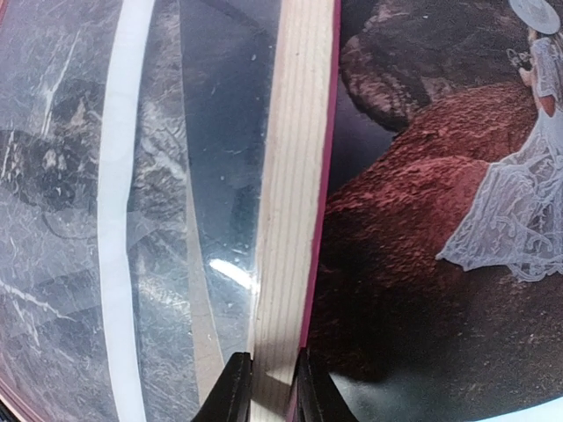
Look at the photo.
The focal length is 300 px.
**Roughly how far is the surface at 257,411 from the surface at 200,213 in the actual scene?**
About 78 millimeters apart.

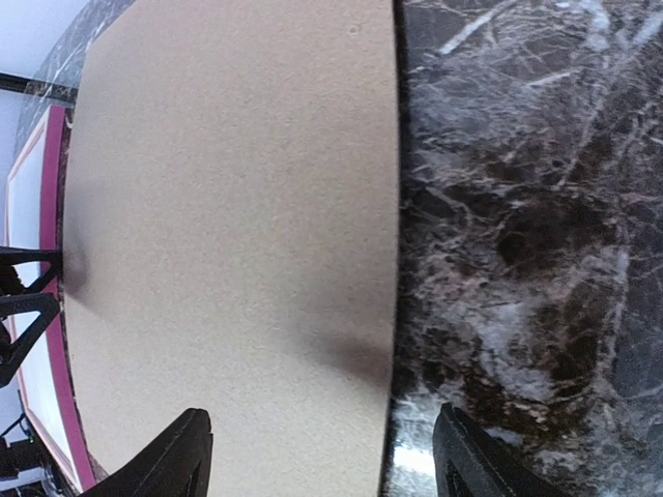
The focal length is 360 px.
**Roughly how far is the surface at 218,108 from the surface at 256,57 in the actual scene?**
About 29 millimeters apart.

